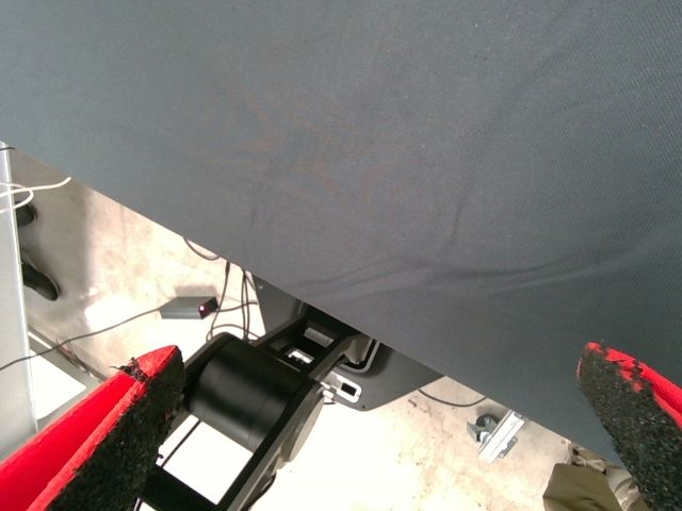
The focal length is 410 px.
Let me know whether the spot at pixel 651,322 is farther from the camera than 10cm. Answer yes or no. yes
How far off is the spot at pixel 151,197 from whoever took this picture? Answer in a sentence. In this image, the depth of the spot at pixel 151,197 is roughly 29.5cm.
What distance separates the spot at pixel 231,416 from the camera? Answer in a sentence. Along the camera's viewing axis, the spot at pixel 231,416 is 54.3cm out.
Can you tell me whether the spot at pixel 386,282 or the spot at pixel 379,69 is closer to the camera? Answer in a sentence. The spot at pixel 386,282 and the spot at pixel 379,69 differ in depth, and the closer of them is the spot at pixel 379,69.
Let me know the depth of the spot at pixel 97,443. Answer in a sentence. The spot at pixel 97,443 appears at a camera distance of 6.5cm.
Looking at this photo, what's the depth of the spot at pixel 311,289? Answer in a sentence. The spot at pixel 311,289 lies at roughly 27.0cm from the camera.
